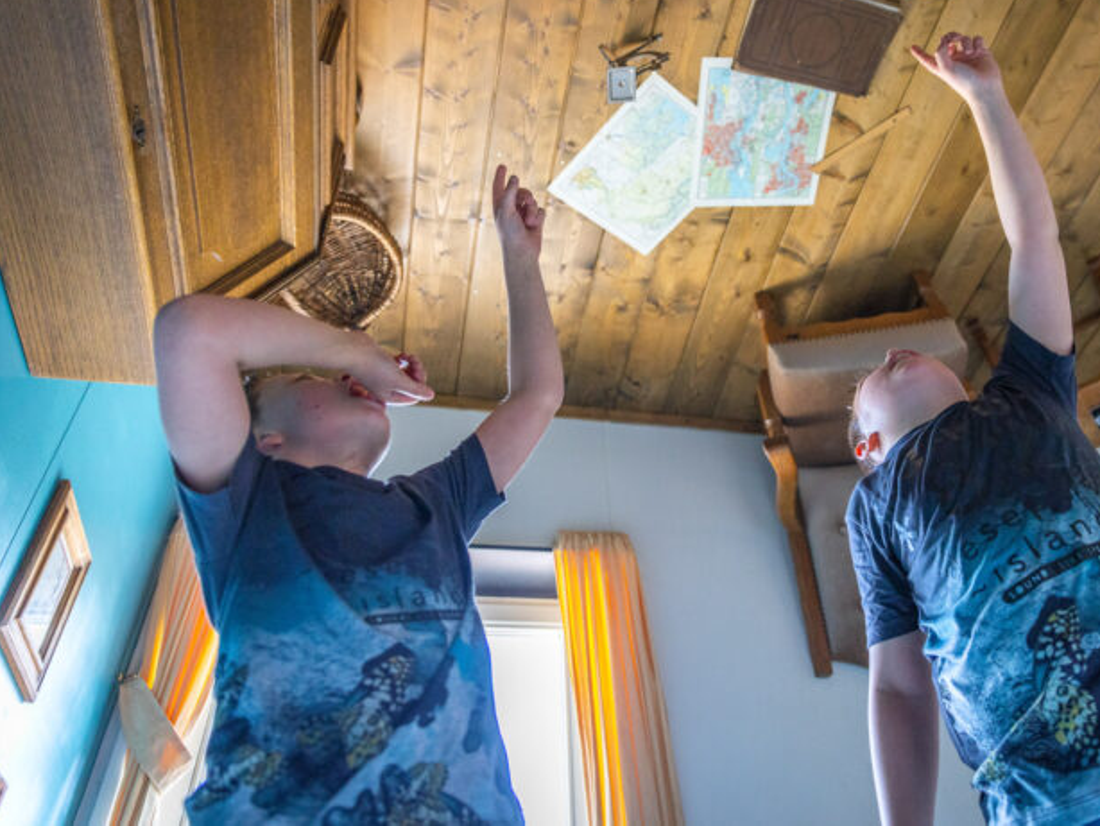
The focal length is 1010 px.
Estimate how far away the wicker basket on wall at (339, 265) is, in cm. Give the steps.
Edge pixels: (357, 194), (273, 303)
True size ≈ 28.5 cm
Apparent size = √((357 − 273)² + (303 − 194)²) = 138 px
Depth = focal length × true size ÷ apparent size = 1010 × 28.5 ÷ 138 = 208.6 cm
